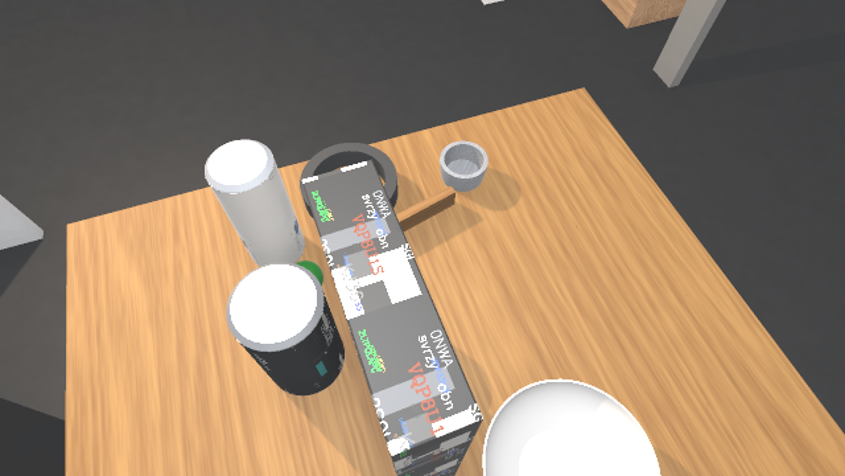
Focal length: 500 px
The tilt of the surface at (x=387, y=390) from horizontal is 0 deg.
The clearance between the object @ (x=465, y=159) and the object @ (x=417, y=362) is 17.3 centimeters.
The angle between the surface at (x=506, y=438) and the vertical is 51 deg.
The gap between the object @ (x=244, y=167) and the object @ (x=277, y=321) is 6.0 centimeters.
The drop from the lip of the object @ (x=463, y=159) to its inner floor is 2.2 centimeters.
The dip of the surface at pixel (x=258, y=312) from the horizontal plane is 0 deg.
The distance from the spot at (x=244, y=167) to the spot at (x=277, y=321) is 12.8 centimeters.
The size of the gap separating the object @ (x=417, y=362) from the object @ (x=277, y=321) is 1.0 centimeters.
